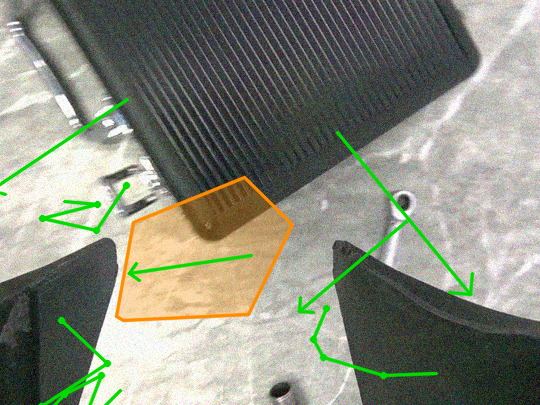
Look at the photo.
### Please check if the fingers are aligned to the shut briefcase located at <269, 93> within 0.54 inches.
no

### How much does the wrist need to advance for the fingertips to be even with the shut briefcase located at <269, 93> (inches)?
4.0 inches

